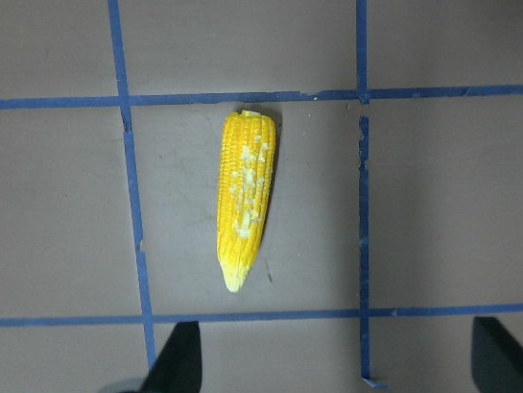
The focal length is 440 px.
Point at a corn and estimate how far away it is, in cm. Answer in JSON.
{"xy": [249, 134], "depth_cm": 40.9}
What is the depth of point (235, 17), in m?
0.426
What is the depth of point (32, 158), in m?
0.454
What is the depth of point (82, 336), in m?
0.498
